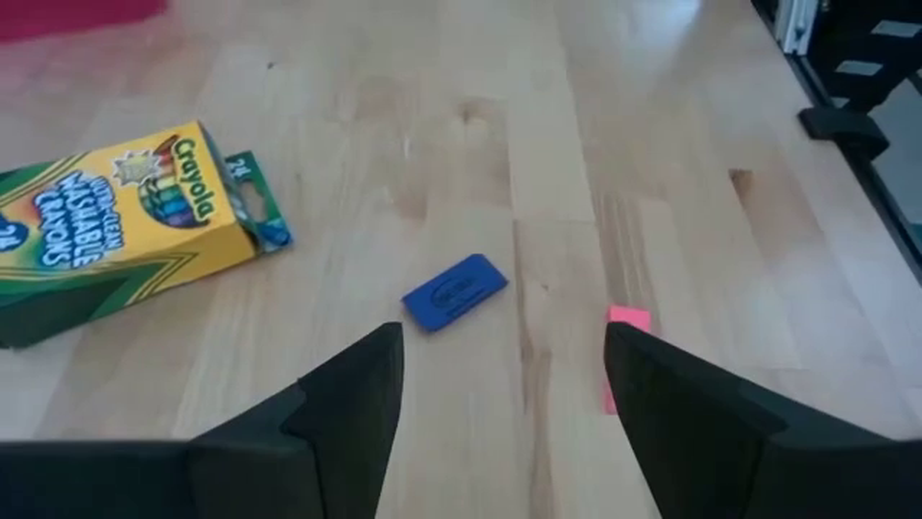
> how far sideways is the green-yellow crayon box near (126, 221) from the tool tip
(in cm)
left 15.3 cm
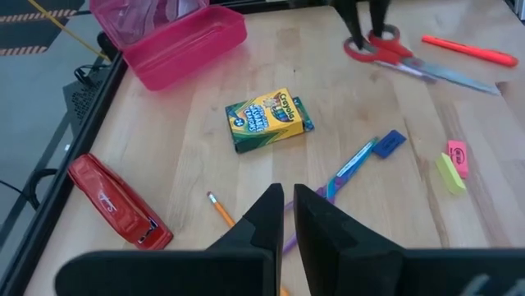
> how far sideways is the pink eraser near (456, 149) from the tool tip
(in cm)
right 22.7 cm
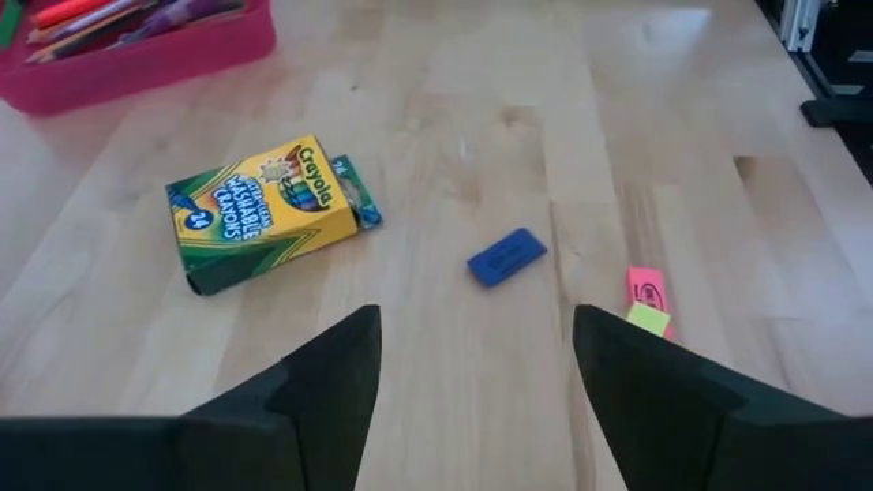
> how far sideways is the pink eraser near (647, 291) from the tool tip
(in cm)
right 11.1 cm
